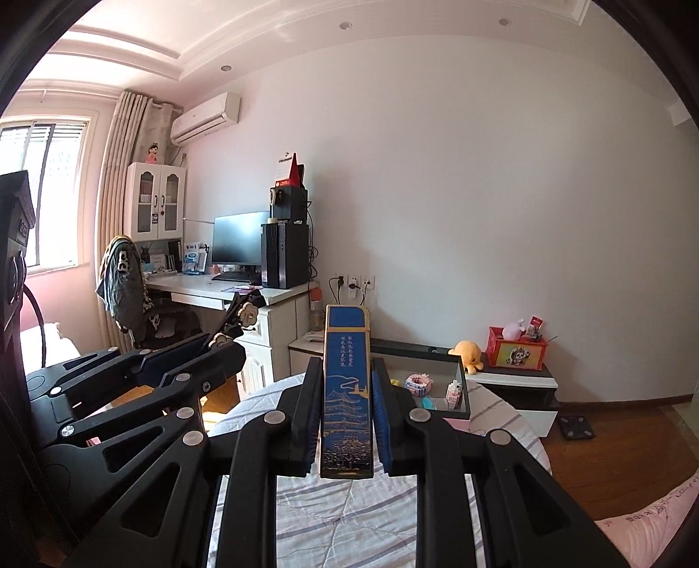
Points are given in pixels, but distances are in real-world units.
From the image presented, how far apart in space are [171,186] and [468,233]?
2483mm

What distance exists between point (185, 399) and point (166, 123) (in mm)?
3127

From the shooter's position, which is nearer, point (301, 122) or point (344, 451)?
point (344, 451)

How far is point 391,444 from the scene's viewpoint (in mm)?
72

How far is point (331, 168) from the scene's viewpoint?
62.71 inches

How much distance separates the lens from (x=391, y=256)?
1566 mm

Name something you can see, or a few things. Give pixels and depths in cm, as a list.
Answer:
- orange plush (468,350): 123.3 cm
- low bedside cabinet (516,380): 109.6 cm
- striped bed (350,516): 24.4 cm

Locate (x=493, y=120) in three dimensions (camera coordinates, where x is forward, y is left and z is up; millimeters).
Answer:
(1174, -907, 1084)

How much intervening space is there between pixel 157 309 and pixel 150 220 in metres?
0.931

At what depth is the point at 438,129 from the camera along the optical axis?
1315 mm

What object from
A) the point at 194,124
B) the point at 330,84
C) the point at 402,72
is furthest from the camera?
the point at 194,124

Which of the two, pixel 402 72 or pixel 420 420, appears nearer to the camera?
pixel 420 420

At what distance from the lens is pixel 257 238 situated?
5.532 ft

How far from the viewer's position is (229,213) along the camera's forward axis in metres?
1.944

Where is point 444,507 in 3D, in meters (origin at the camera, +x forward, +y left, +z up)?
(0.044, -0.023, -0.047)

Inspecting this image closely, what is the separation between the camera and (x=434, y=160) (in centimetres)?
136.9

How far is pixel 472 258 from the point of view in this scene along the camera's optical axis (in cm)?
140.1

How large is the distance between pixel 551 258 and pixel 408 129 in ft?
3.779
